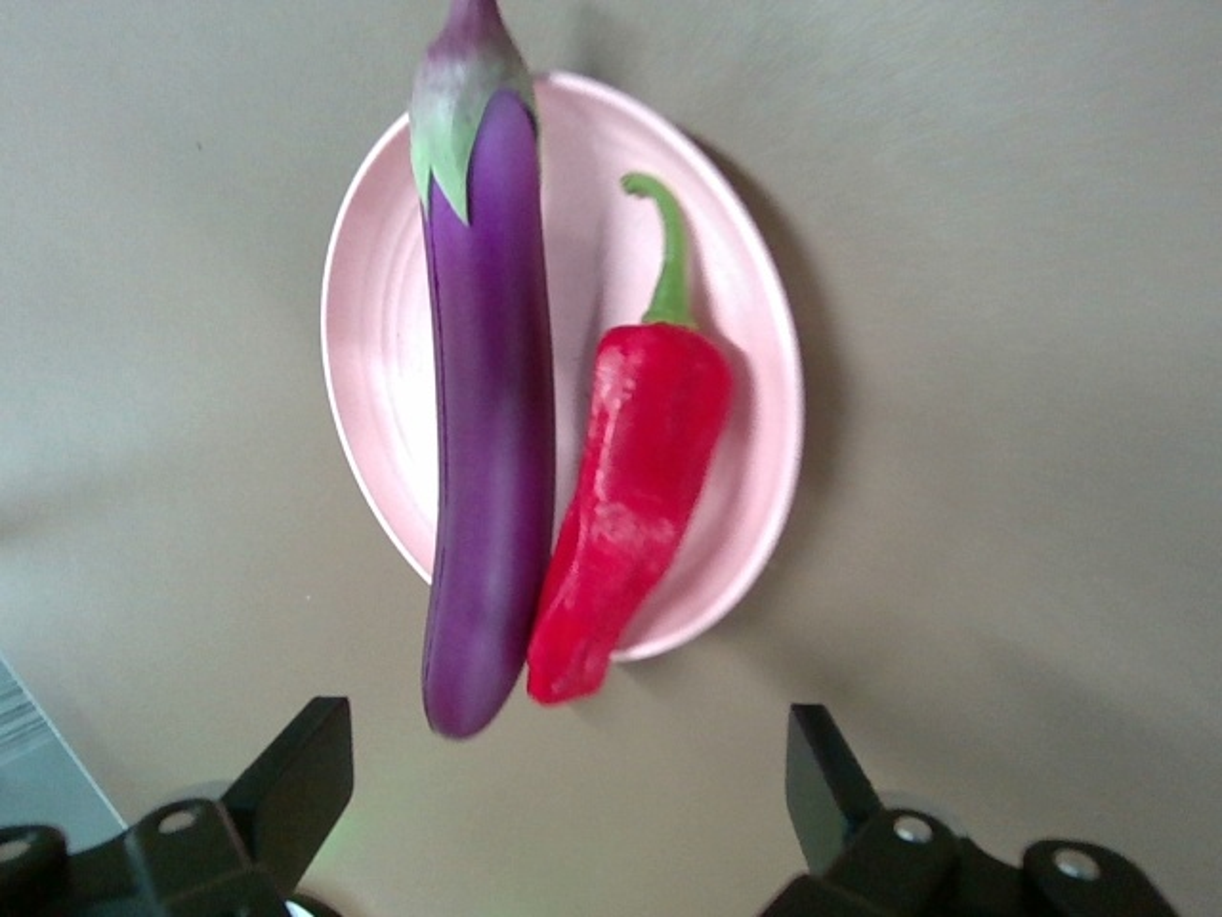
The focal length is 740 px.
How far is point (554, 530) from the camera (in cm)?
25.7
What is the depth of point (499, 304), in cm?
21.5
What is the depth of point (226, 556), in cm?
43.7
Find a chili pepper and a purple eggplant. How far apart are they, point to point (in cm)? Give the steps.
Chili pepper: at (663, 381), depth ≈ 20.8 cm
Purple eggplant: at (472, 96), depth ≈ 19.5 cm
Difference across the image ≈ 9.0 cm
Depth difference = 20.8 − 19.5 = 1.3 cm
Total distance = √(difference across the image² + depth difference²) = √(9.0² + 1.3²) = 9.1 cm
